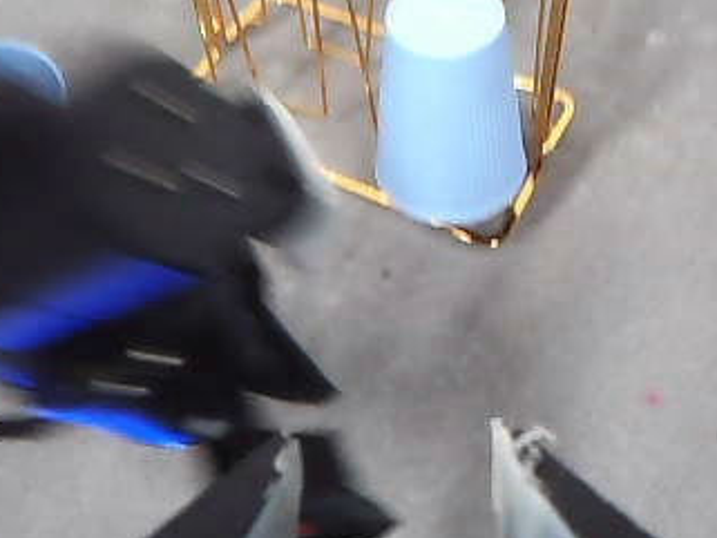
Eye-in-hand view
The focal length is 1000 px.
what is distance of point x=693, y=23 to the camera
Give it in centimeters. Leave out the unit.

65.1

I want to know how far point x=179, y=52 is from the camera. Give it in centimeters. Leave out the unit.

65.5

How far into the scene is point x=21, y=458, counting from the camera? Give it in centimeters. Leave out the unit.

50.8

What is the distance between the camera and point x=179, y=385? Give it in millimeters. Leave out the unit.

289

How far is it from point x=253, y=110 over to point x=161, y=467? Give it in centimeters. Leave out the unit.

29.3

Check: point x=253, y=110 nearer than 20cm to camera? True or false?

False.

